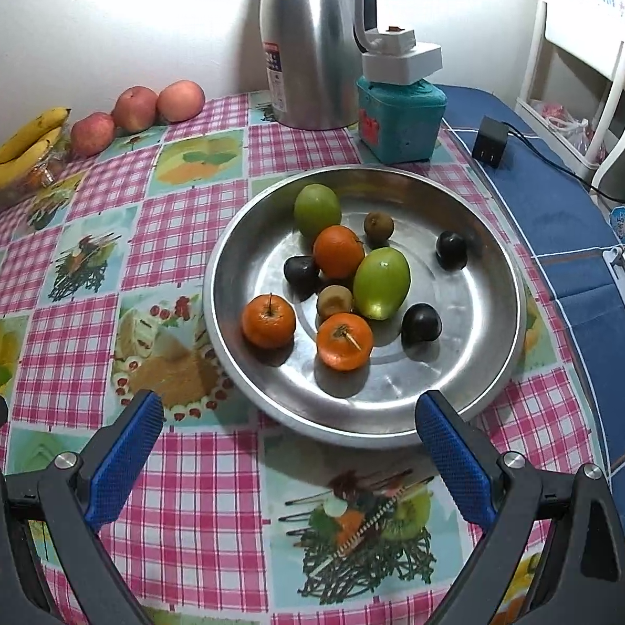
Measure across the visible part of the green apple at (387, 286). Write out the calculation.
True size: about 3.7 cm
Edges: (356, 272), (406, 294)
Size in the image = sqrt((406 - 356)^2 + (294 - 272)^2) = 55 px
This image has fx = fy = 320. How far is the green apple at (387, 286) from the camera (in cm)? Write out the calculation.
Distance = focal length * true size / size in the image = 320 * 3.7 / 55 = 21.5 cm
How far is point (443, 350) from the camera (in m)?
0.209
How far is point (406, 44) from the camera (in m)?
0.209
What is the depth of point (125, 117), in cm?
39.6
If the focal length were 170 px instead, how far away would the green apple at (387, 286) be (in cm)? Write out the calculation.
Distance = focal length * true size / size in the image = 170 * 3.7 / 55 = 11.4 cm
